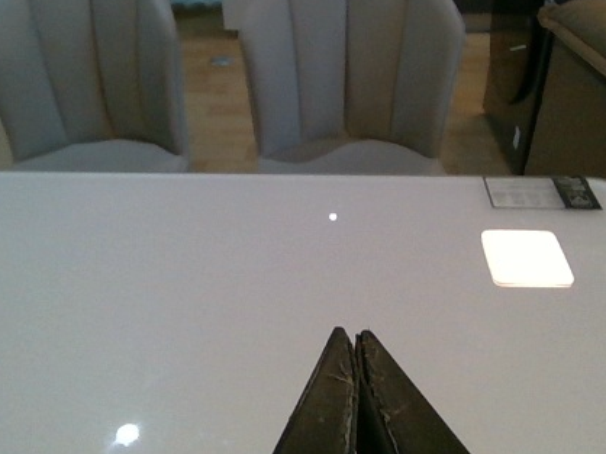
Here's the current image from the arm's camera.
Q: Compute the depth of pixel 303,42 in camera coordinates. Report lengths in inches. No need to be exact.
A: ~46 in.
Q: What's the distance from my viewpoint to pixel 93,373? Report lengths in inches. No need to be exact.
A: ~21 in.
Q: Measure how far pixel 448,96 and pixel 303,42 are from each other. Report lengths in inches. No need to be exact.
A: ~12 in.
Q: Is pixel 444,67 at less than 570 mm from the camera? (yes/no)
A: No.
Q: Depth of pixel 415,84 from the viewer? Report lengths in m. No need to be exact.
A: ~1.16 m.
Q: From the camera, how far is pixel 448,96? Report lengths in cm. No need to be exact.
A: ~114 cm.
